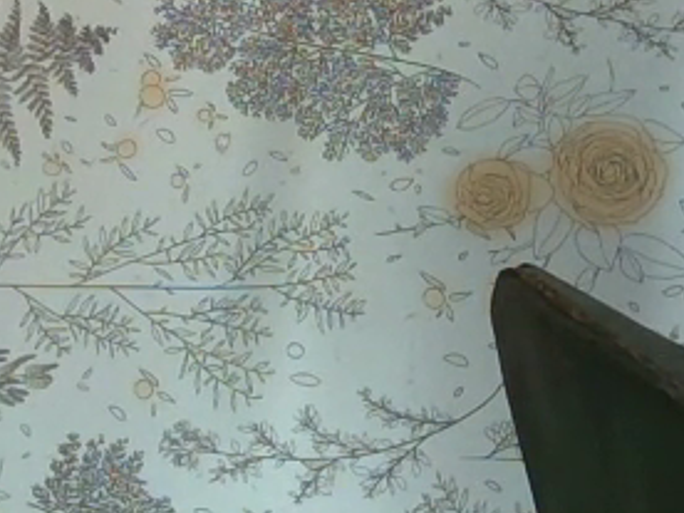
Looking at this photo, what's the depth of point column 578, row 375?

11.9 cm

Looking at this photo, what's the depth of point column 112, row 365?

38.1 cm

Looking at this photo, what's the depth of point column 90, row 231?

38.9 cm

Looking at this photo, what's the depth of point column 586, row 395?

11.7 cm

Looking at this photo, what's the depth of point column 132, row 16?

39.5 cm

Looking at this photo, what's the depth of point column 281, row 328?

37.2 cm

